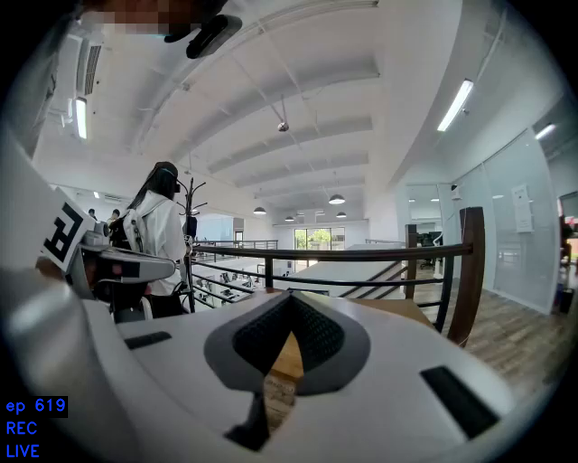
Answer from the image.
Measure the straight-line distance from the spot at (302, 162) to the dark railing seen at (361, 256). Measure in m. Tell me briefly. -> Looks like 4.69 metres.
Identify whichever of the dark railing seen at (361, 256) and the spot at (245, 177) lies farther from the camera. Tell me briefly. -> My answer is the spot at (245, 177).
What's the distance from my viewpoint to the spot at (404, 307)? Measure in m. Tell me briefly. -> 0.54 metres, roughly.
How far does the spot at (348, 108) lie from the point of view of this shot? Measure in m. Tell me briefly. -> The spot at (348, 108) sits about 2.38 metres away.
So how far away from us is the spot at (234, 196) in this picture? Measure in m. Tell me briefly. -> Maybe 6.07 metres.
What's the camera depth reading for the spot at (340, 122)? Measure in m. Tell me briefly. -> Maybe 2.84 metres.
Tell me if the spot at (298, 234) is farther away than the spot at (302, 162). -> Yes.
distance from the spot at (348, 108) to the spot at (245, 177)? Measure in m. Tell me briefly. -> About 4.78 metres, straight-line.
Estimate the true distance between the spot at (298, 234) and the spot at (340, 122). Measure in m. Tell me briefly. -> approx 5.22 metres
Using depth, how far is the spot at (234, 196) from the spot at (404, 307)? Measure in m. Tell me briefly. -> About 6.69 metres, straight-line.
